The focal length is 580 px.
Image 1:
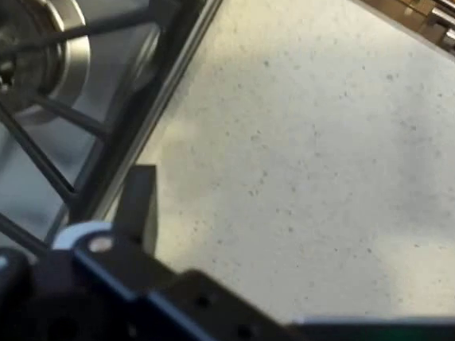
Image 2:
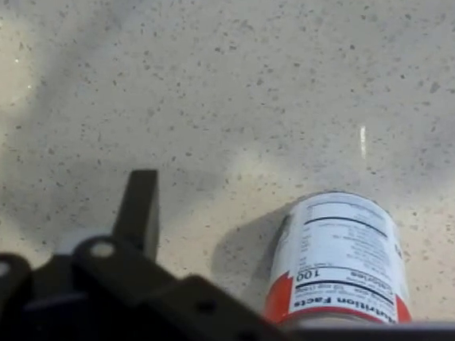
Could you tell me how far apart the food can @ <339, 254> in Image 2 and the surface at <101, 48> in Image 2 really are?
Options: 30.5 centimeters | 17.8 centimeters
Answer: 17.8 centimeters
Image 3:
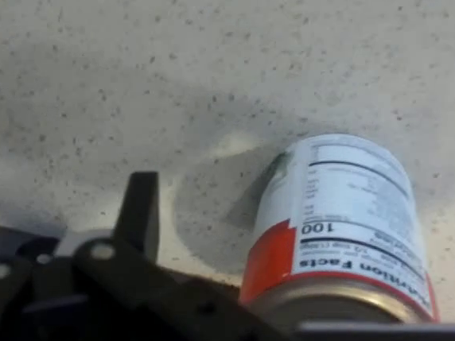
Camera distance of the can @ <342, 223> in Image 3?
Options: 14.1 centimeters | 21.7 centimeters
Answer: 21.7 centimeters
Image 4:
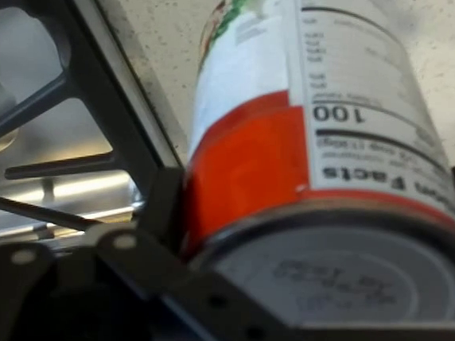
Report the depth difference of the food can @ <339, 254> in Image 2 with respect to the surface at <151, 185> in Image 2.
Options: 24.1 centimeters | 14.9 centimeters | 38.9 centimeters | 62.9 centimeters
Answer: 14.9 centimeters
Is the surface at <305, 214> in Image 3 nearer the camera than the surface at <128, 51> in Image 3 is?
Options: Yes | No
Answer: Yes
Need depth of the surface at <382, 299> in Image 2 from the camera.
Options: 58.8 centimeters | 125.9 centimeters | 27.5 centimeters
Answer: 27.5 centimeters
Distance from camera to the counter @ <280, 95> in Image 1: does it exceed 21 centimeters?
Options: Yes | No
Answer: Yes
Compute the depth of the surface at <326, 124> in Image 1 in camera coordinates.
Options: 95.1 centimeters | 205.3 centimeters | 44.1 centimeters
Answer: 44.1 centimeters
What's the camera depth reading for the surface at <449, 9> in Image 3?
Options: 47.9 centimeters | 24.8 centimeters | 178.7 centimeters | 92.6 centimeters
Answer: 24.8 centimeters
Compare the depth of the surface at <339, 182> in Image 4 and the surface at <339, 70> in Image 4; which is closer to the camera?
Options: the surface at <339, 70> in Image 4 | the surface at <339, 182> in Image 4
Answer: the surface at <339, 182> in Image 4
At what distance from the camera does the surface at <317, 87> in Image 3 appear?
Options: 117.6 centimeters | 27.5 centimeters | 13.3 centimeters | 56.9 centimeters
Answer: 27.5 centimeters
